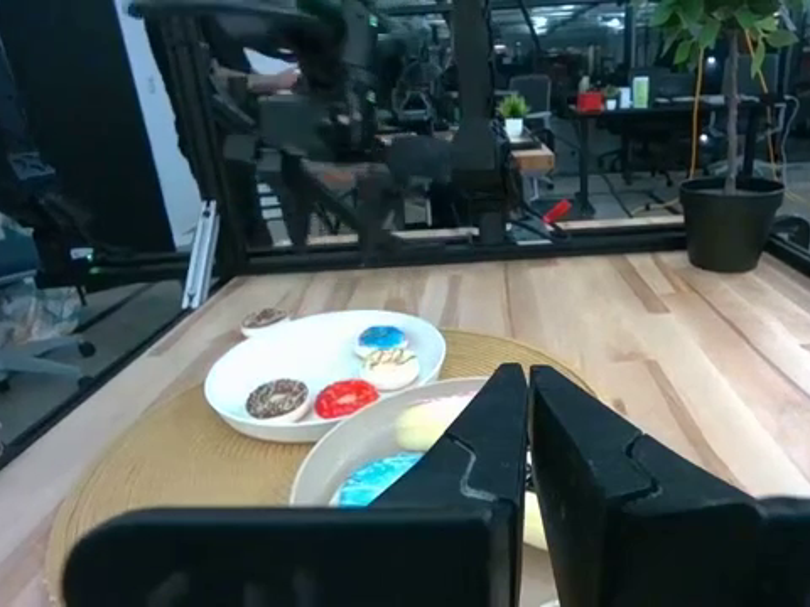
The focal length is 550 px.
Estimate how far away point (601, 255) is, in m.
0.755
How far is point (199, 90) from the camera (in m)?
0.672
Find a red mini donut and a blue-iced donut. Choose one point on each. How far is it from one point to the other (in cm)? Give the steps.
Red mini donut: at (348, 395), depth ≈ 40.7 cm
Blue-iced donut: at (382, 338), depth ≈ 49.8 cm
Offset in the image plane ≈ 3.8 cm
Depth offset = 49.8 - 40.7 = 9.1 cm
Straight-line distance = √(offset in the image plane² + depth offset²) = √(3.8² + 9.1²) = 9.9 cm
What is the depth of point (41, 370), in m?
2.003
